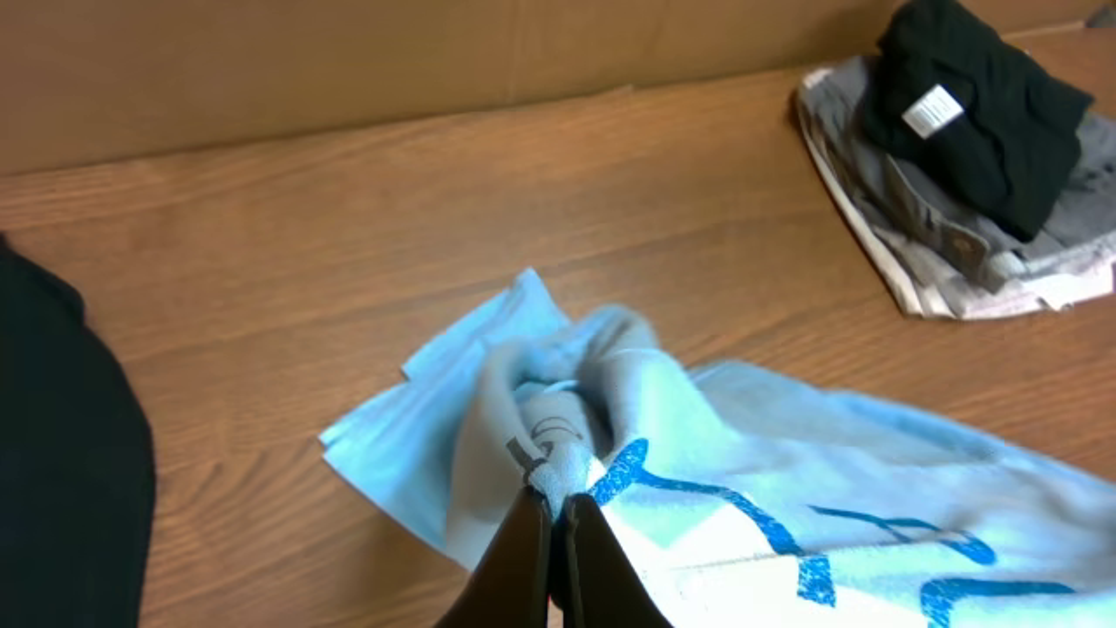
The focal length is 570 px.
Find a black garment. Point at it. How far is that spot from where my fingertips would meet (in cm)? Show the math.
Where the fingertips would meet: pixel (554, 516), depth ≈ 9.5 cm
Black garment: pixel (1001, 156), depth ≈ 46.4 cm
Ahead = object depth − fingertip depth = 46.4 − 9.5 = 36.9 cm
Right of the fingertips ≈ 36.7 cm
Down from the fingertips ≈ -16.6 cm
Distance = √(ahead² + right² + down²) = √(36.9² + 36.7² + (-16.6)²) = 54.6 cm
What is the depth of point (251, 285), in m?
0.44
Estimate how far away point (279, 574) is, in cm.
38.1
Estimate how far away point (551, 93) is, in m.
0.53
